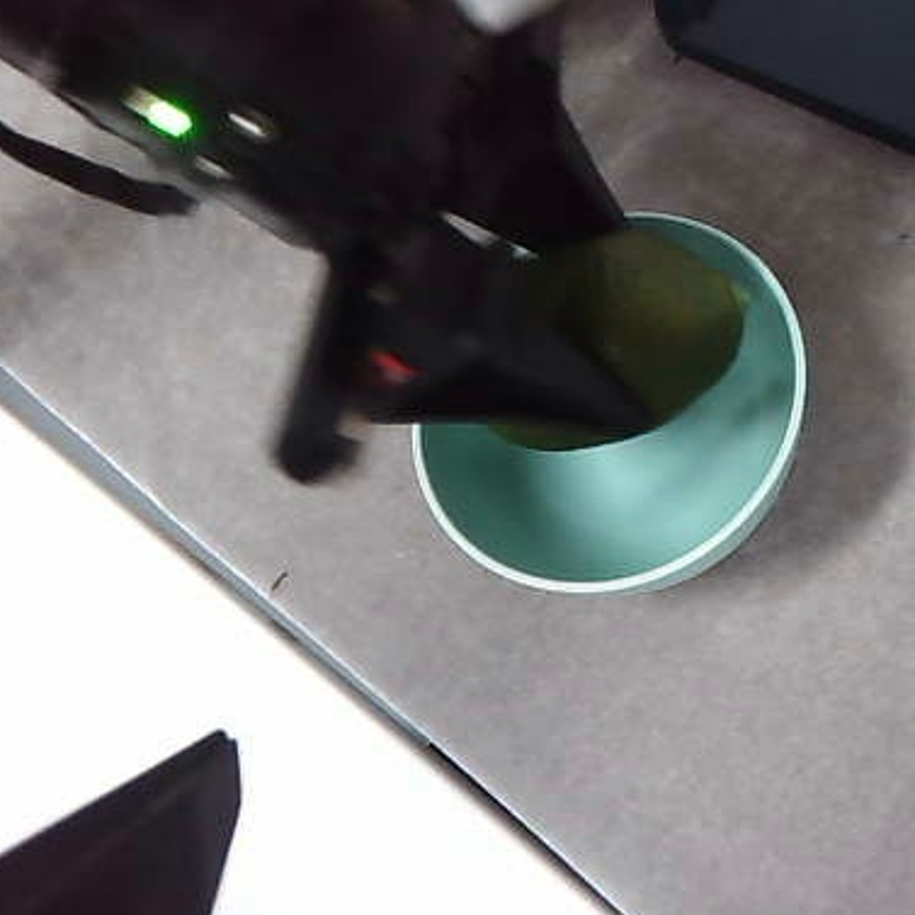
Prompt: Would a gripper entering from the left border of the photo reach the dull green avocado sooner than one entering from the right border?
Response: No.

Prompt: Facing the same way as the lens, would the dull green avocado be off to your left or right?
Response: Right.

